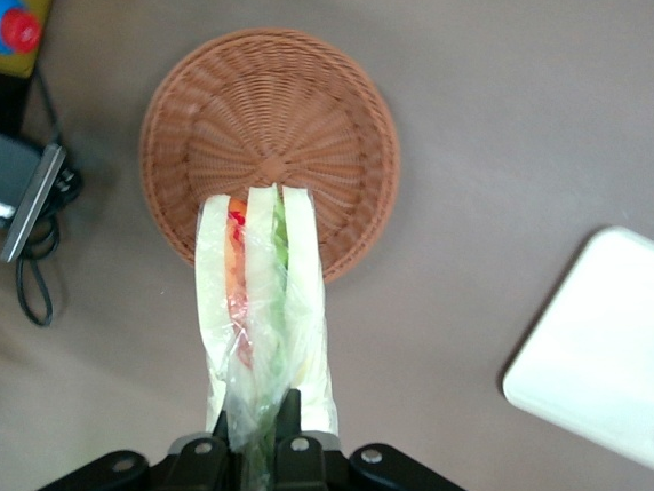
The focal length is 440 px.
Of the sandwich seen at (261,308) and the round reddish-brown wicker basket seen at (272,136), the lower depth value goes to the sandwich.
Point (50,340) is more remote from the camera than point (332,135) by 0.104 m.
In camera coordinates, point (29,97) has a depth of 0.550 m.
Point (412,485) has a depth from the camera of 0.096 m.
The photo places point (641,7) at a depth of 0.490 m.
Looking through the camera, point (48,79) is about 0.545 m away.
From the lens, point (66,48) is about 0.535 m away.
